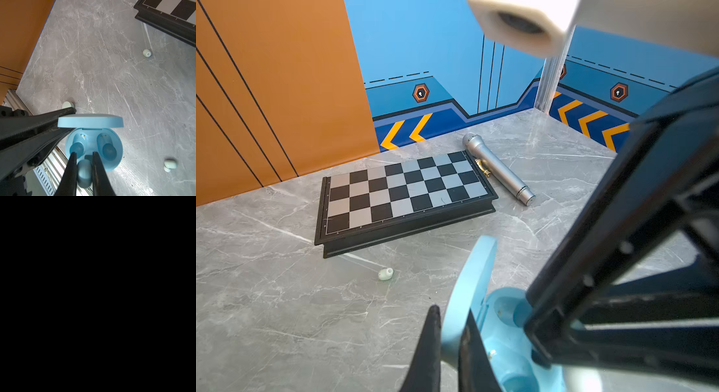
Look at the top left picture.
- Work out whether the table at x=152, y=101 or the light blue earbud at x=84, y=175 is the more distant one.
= table
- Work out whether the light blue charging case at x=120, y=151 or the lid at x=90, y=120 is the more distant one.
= light blue charging case
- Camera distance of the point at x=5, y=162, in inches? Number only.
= 3.1
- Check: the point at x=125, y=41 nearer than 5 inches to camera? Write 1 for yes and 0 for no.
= 0
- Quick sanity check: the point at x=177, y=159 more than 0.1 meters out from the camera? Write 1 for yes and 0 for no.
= 1
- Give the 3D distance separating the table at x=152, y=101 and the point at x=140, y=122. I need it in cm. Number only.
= 5.6
